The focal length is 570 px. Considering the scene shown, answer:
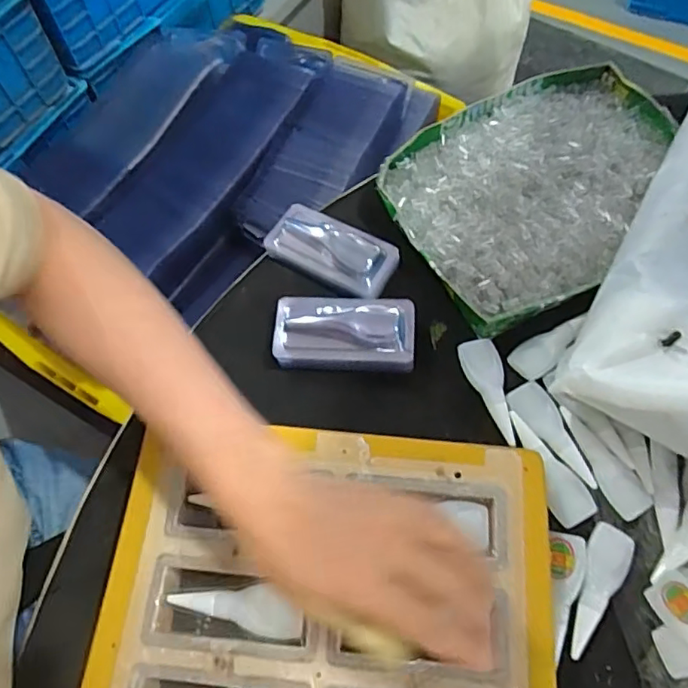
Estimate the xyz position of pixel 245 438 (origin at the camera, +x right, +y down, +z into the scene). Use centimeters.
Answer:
(-5.4, 5.2, 31.7)

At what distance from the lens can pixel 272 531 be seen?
309 mm

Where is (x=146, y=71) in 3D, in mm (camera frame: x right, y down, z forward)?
(-269, -370, 769)

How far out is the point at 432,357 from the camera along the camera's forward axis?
46.9cm

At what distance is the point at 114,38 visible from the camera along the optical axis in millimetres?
731

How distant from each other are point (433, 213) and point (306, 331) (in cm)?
16.1

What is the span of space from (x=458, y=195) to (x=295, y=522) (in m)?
0.329

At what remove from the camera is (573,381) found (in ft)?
1.276

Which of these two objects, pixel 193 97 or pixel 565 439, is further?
pixel 193 97

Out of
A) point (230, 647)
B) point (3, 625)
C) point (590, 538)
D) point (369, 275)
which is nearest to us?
point (3, 625)

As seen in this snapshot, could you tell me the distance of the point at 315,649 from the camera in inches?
13.77

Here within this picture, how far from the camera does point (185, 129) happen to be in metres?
0.711

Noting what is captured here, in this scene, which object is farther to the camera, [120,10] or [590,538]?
[120,10]

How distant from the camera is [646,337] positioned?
0.373m

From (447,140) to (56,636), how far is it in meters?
0.512

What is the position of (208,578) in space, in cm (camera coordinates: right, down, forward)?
(-8.8, 15.1, 37.1)

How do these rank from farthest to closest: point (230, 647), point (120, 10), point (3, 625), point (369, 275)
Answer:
point (120, 10), point (369, 275), point (230, 647), point (3, 625)

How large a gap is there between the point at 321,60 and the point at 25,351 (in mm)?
510

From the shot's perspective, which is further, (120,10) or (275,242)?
(120,10)

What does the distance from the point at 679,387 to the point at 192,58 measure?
73.5cm

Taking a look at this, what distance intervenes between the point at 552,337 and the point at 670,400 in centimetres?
13.1

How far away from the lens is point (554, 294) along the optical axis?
45.6cm

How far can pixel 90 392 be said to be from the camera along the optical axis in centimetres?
62.0
